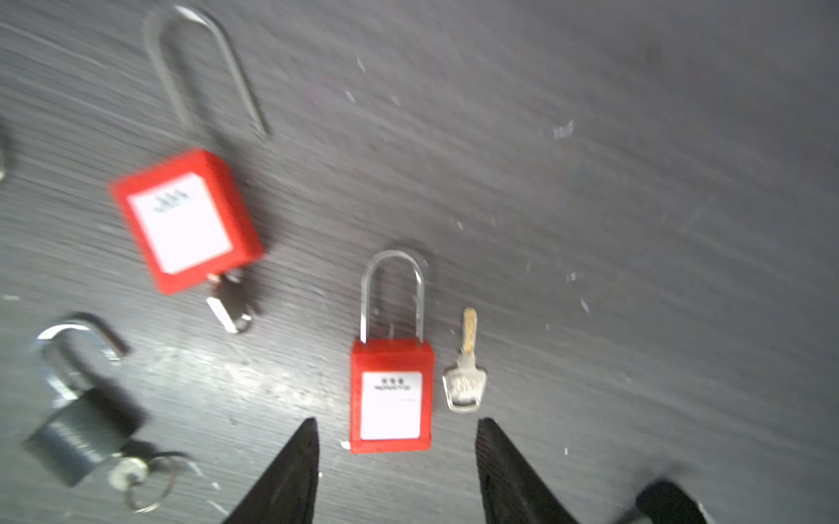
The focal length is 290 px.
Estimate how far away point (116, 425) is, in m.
0.134
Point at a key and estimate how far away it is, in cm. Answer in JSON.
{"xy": [464, 379], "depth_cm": 15.8}
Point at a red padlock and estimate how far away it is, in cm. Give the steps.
Position in the image: (391, 366)
Edge pixels: (352, 351), (432, 352)
Size in pixels = sqrt((432 - 352)**2 + (352 - 351)**2) = 80 px
Real size ~ 3.7 cm
Distance from the camera = focal length * real size / size in pixels = 290 * 3.7 / 80 = 13.4 cm
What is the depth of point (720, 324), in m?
0.176
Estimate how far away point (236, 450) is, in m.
0.150
